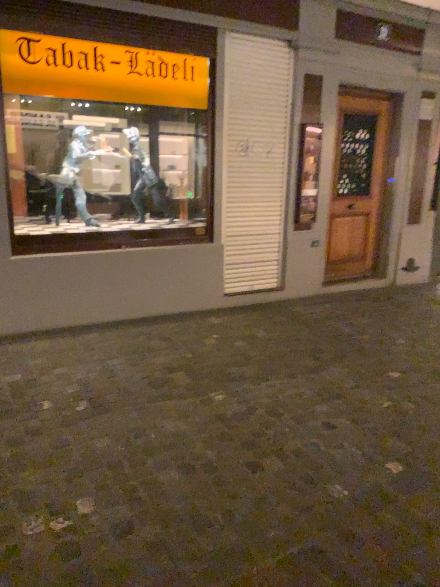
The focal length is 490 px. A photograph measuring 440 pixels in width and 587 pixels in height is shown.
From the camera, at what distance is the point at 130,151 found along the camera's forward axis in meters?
4.59

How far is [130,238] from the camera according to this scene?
14.7 feet

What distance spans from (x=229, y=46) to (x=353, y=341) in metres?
2.90

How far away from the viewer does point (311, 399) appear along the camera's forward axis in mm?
3156

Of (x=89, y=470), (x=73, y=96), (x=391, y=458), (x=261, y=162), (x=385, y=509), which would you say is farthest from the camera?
(x=261, y=162)

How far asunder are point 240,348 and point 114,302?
4.14 feet

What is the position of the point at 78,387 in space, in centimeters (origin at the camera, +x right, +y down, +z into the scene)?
(-91, 65, 314)

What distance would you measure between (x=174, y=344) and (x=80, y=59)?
2.40 m

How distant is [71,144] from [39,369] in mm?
2075

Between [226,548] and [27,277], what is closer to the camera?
[226,548]

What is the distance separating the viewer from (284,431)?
9.07 ft

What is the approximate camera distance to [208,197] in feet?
15.6

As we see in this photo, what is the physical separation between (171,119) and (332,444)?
3314mm

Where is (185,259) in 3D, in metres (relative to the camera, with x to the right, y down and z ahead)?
(-0.32, -0.27, 4.69)

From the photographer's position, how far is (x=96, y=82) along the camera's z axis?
402 cm

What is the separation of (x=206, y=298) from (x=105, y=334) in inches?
46.4

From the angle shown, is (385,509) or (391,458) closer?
(385,509)

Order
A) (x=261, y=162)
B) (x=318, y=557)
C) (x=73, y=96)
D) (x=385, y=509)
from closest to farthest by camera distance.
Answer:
(x=318, y=557)
(x=385, y=509)
(x=73, y=96)
(x=261, y=162)

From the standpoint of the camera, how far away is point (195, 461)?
245 cm

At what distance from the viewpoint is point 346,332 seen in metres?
4.42

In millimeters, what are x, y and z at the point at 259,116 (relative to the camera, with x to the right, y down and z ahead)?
(398, -1695, 4863)

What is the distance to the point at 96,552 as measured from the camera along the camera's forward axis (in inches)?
73.8

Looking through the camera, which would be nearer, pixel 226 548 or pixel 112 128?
pixel 226 548
